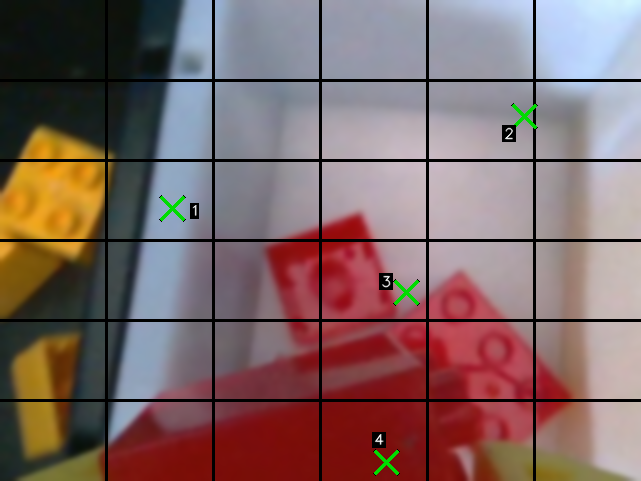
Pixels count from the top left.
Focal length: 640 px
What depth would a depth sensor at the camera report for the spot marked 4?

The depth is 0.07 meters.

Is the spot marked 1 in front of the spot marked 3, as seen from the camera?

Yes.

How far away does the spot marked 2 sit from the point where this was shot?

Approximately 0.21 meters.

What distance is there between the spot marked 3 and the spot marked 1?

About 0.09 meters apart.

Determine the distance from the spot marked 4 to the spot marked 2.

Somewhere around 0.16 meters.

